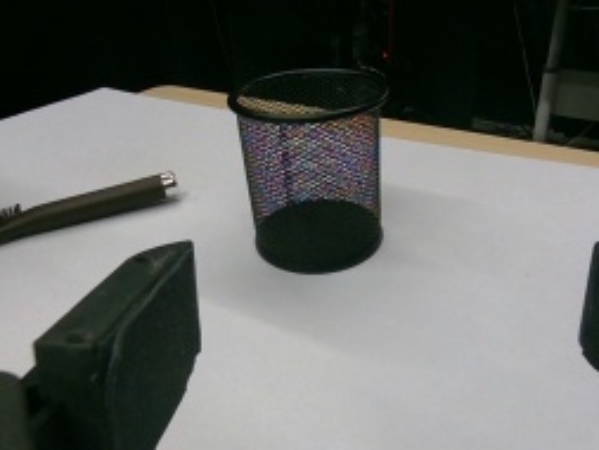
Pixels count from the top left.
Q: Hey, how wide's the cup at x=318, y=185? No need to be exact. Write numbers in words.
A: Eight centimetres
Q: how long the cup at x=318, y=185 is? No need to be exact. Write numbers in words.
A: Thirteen centimetres
